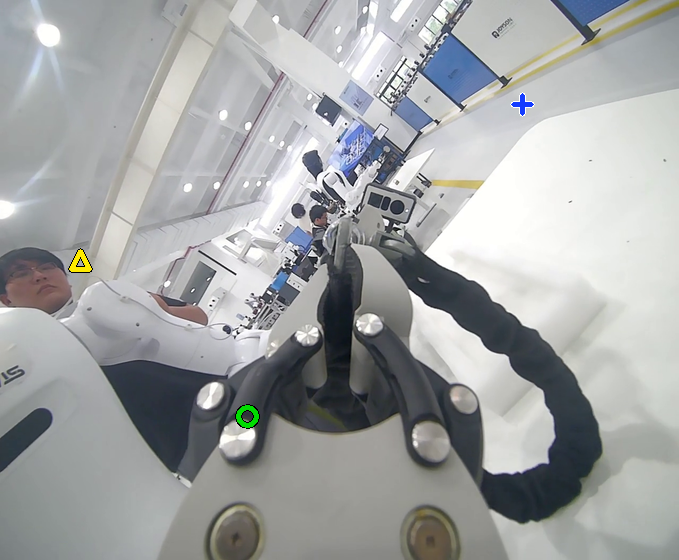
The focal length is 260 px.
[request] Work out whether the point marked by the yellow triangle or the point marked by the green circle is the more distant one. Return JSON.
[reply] {"answer": "point marked by the yellow triangle"}
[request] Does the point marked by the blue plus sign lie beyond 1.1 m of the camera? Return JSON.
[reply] {"answer": true}
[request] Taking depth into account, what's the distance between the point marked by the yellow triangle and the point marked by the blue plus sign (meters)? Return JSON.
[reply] {"answer_m": 6.72}
